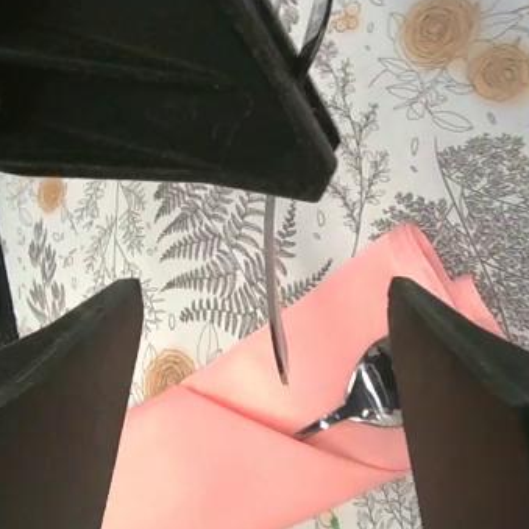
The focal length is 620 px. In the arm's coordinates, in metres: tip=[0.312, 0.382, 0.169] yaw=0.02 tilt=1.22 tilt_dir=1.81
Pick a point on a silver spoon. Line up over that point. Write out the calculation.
Silver spoon: pixel (370, 403)
Going straight down, the gripper lands at: (441, 339)
Offset right in the image ≈ -0.030 m
Offset up in the image ≈ -0.027 m
Image right, in the arm's axes = (cos(yaw), sin(yaw)) = (cos(0.02), sin(0.02)) = (1.000, 0.020)
Image up, in the arm's axes = (-sin(yaw), cos(yaw)) = (-0.020, 1.000)
Move = offset right × image right + offset up × image up = -0.030 × (1.000, 0.020) + (-0.027) × (-0.020, 1.000) = (-0.029, -0.028) m
Goal = tip + move = (0.312, 0.382) + (-0.029, -0.028) = (0.283, 0.354) m
Length of the move = √((-0.029)² + (-0.028)²) = 0.040 m
Lined up already (within 0.02 m)? 0.040 ≥ 0.02, so no
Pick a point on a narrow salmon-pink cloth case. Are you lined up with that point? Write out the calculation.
Narrow salmon-pink cloth case: pixel (214, 476)
Going straight down, the gripper lands at: (441, 339)
Offset right in the image ≈ -0.110 m
Offset up in the image ≈ -0.063 m
Image right, in the arm's axes = (cos(yaw), sin(yaw)) = (cos(0.02), sin(0.02)) = (1.000, 0.020)
Image up, in the arm's axes = (-sin(yaw), cos(yaw)) = (-0.020, 1.000)
Move = offset right × image right + offset up × image up = -0.110 × (1.000, 0.020) + (-0.063) × (-0.020, 1.000) = (-0.109, -0.065) m
Goal = tip + move = (0.312, 0.382) + (-0.109, -0.065) = (0.203, 0.317) m
Length of the move = √((-0.109)² + (-0.065)²) = 0.127 m
Lined up (within 0.02 m)? 0.127 ≥ 0.02, so no
